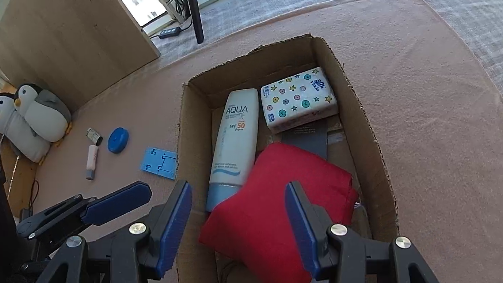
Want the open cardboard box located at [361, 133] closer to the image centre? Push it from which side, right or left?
right

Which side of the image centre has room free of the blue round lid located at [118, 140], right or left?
right

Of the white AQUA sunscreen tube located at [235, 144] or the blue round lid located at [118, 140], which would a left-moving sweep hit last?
the blue round lid

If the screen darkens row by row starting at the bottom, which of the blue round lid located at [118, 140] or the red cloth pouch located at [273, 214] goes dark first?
the red cloth pouch

